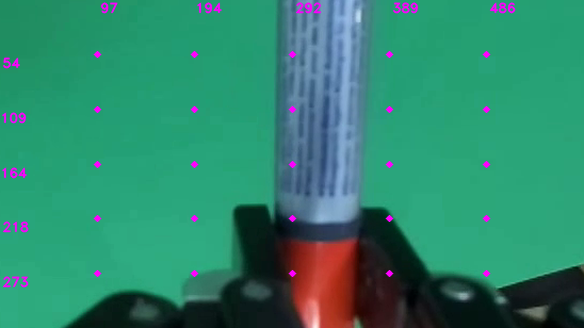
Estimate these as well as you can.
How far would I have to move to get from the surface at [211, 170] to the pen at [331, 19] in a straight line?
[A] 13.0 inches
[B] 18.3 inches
A
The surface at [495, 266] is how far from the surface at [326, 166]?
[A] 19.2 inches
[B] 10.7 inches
A
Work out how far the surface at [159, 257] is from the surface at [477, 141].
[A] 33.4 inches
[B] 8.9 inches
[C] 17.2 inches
B
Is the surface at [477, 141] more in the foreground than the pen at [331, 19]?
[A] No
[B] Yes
A
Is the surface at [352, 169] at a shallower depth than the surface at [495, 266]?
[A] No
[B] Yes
B
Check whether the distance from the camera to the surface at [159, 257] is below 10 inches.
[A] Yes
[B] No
B
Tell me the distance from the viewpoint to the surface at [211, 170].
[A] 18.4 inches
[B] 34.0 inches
A
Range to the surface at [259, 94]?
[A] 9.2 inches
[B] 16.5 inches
B
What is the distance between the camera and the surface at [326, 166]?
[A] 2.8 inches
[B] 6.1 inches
B
